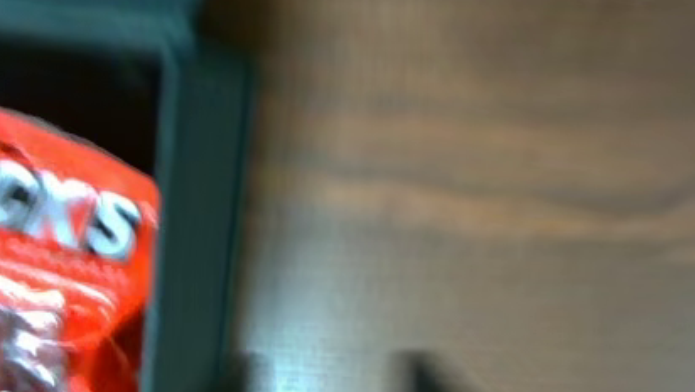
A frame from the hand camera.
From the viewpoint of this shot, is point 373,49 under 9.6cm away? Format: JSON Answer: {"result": false}
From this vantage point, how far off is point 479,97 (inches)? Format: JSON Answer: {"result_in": 7.9}
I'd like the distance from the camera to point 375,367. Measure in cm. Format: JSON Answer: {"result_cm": 22.0}
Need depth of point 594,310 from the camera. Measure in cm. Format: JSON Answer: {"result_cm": 21.4}
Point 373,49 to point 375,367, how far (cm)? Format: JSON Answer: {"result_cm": 12.3}
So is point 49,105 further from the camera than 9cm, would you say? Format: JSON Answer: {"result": true}
